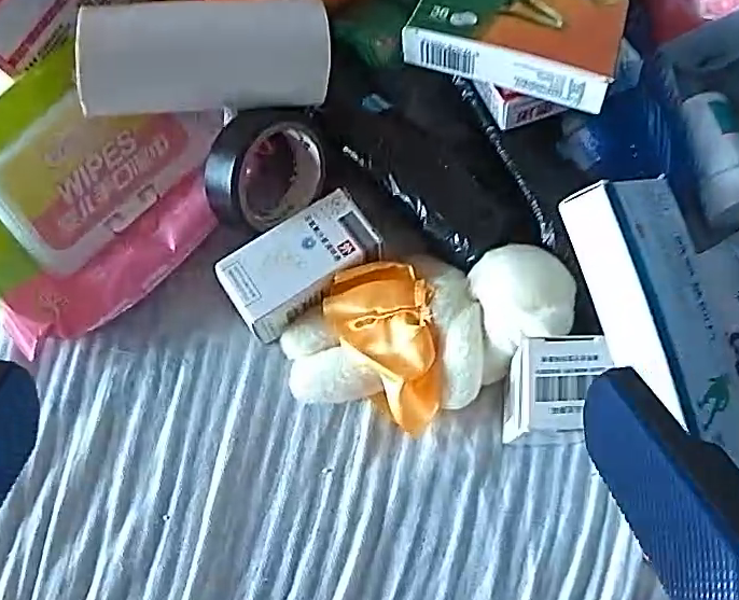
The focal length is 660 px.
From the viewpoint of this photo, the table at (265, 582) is 23.7 cm away.
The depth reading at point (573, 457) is 25.1 cm.
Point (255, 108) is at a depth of 25.6 cm.
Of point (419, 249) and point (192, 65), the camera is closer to point (192, 65).
